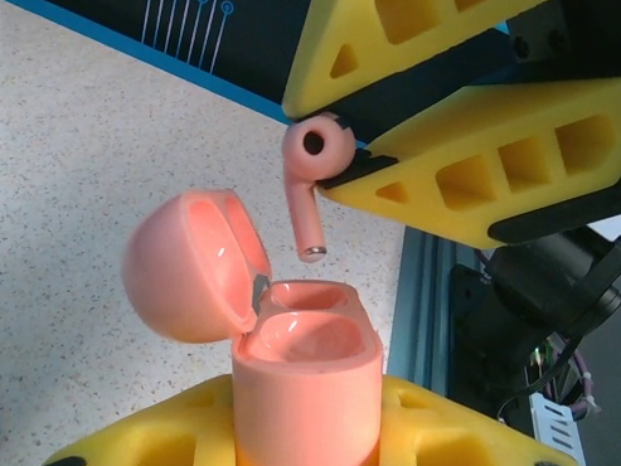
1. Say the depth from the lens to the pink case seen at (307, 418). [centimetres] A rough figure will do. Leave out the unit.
6
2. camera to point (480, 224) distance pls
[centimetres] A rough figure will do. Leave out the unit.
10
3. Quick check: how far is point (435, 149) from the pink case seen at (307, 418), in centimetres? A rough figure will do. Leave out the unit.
6
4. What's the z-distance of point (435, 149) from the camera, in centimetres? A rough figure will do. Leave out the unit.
10
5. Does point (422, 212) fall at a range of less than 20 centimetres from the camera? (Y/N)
Y
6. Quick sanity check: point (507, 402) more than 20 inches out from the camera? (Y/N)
N
